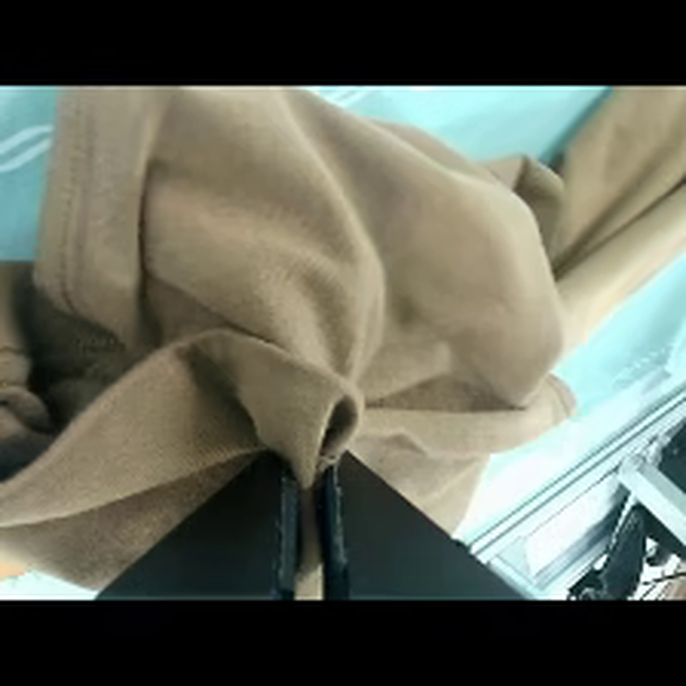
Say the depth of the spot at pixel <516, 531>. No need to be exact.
502 mm

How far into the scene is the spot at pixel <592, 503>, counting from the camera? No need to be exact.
589 mm

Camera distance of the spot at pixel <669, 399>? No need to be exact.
597 mm

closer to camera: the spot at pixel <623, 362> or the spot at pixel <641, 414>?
The spot at pixel <623, 362>

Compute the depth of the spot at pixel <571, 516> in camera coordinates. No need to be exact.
568 mm

